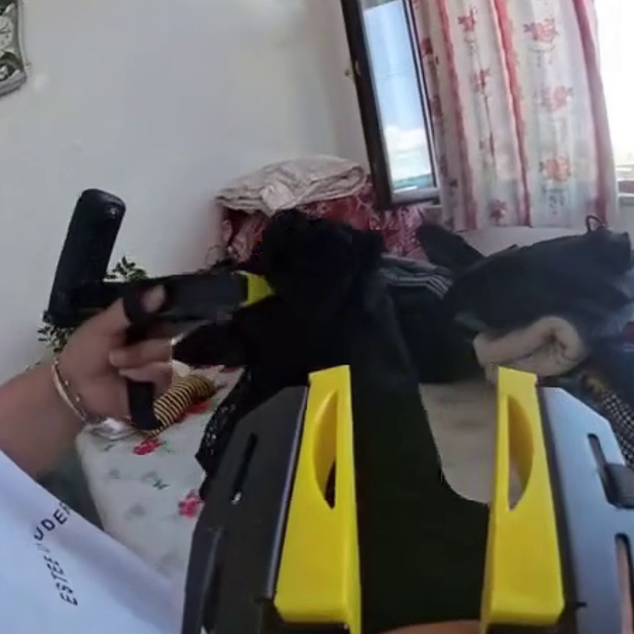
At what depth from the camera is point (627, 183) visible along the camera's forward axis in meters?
1.611

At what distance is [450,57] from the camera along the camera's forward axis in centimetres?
183.2

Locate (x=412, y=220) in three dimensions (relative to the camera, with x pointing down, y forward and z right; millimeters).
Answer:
(-545, 2147, 512)

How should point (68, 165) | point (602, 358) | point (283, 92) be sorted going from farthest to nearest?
point (283, 92)
point (68, 165)
point (602, 358)

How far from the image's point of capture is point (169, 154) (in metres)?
1.871

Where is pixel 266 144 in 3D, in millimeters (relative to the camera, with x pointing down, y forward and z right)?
(-968, 2173, -305)

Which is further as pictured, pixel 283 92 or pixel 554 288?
pixel 283 92

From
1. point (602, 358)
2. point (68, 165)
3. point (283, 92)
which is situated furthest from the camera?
point (283, 92)

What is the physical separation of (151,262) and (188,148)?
59.5 centimetres

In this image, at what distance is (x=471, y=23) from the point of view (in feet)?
5.671

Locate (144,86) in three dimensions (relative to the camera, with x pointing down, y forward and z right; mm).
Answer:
(-1125, 1728, -875)

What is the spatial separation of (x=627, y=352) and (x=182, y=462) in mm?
1054

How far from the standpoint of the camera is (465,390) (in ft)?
3.228

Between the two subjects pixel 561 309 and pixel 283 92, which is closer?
pixel 561 309

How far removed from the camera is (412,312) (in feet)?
3.514

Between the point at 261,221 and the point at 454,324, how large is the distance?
1221mm

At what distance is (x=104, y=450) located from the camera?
3.707 feet

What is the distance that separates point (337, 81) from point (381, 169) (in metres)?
0.855

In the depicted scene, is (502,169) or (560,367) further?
(502,169)

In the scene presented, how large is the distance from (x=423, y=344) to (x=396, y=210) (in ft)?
4.113

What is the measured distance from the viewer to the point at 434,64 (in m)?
1.913

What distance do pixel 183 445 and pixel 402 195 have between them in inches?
66.82

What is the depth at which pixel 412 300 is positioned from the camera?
3.546 feet
